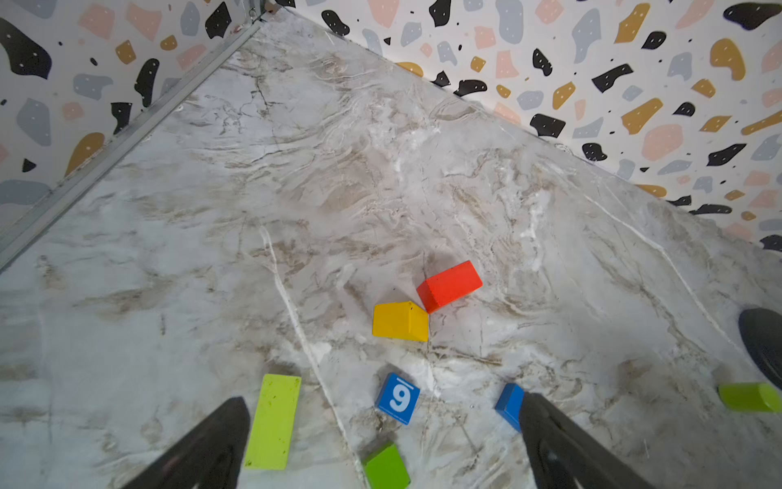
Q: Is the light blue block at (397, 398) more than 20 millimeters in width?
A: yes
Q: how far away is the lime-green brick at (275, 411) from the camera in this shot
A: 217 millimeters
Q: Distance of the green cube at (384, 467) from the lens?
A: 220 millimeters
